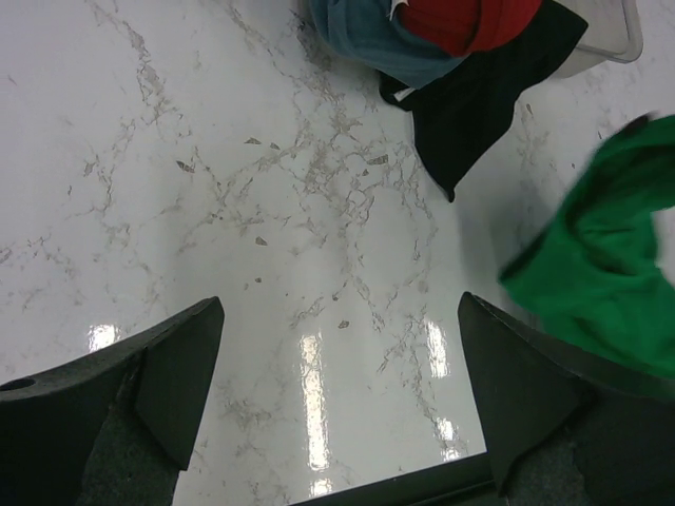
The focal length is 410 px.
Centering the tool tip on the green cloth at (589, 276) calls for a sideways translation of 0.201 m to the right.
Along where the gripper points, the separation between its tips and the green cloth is 0.117 m.
